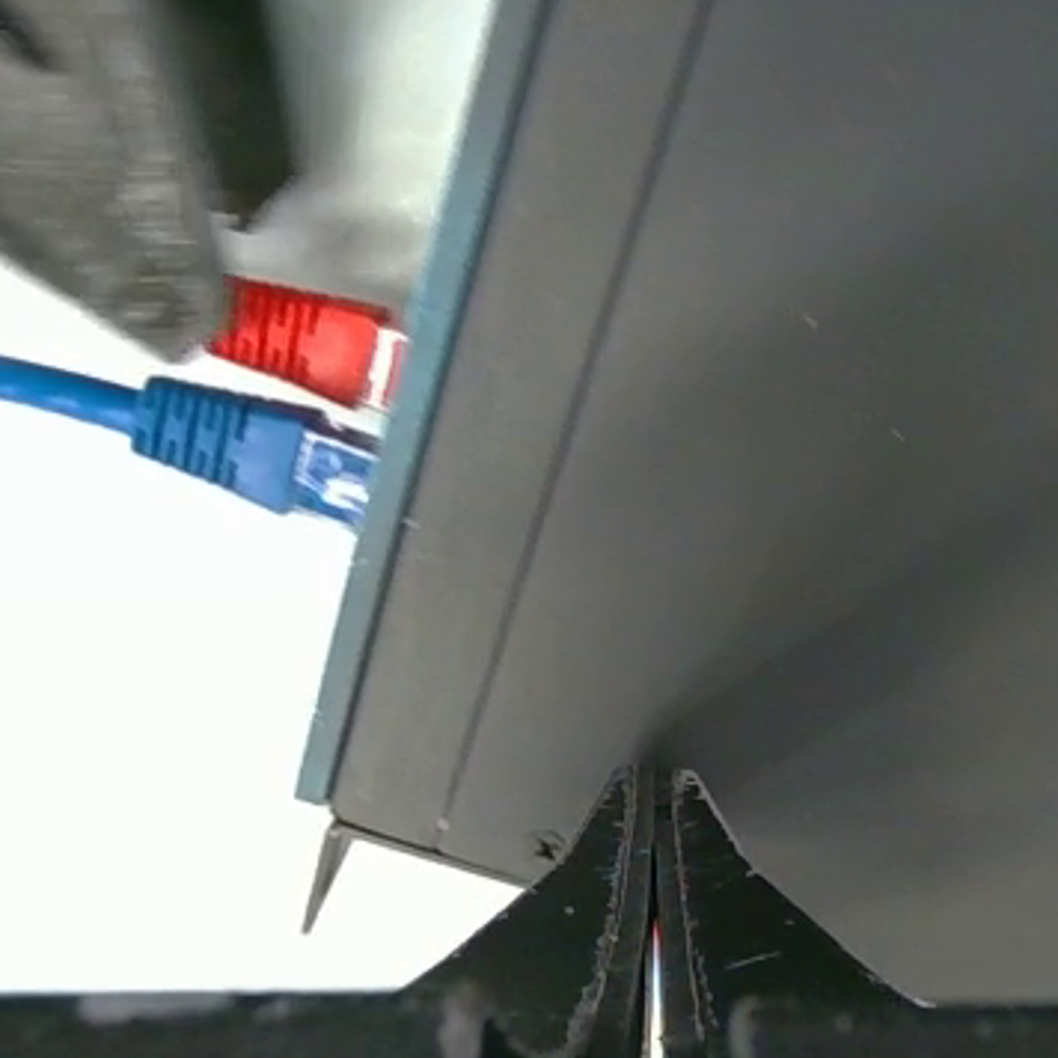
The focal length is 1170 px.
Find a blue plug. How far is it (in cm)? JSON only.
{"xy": [254, 450], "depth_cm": 13.7}
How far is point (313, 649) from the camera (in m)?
0.193
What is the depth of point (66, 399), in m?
0.136
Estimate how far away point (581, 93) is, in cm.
12.0
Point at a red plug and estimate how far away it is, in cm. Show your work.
Pixel: (307, 334)
Edges: (296, 383), (325, 296)
Span in the image = √((325 - 296)² + (383 - 296)²) = 92 px
Physical span ≈ 1.2 cm
Depth = focal length × physical span / span in the image = 1170 × 1.2 / 92 = 15.3 cm
